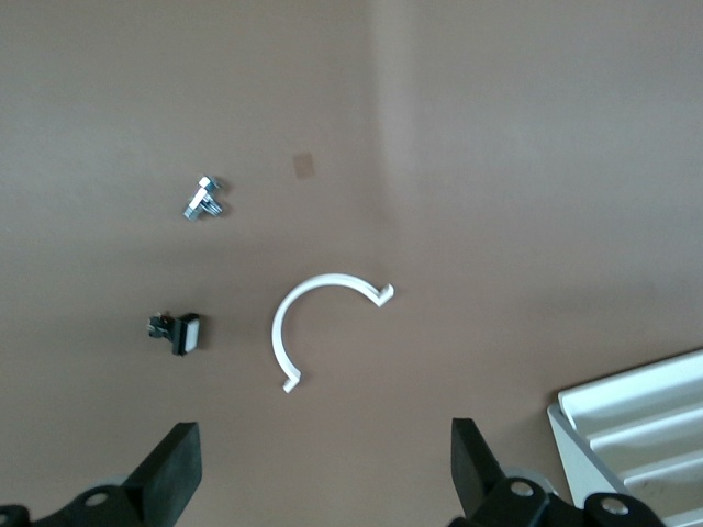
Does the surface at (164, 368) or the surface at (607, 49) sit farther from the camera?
The surface at (164, 368) sits farther back.
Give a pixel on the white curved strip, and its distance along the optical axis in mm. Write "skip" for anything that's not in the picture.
(293, 295), 558 mm
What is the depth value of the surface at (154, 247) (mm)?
Estimated at 554 mm.
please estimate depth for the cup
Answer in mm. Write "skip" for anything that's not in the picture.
skip
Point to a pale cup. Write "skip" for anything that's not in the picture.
skip
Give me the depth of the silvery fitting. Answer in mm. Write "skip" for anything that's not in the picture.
Approximately 530 mm.
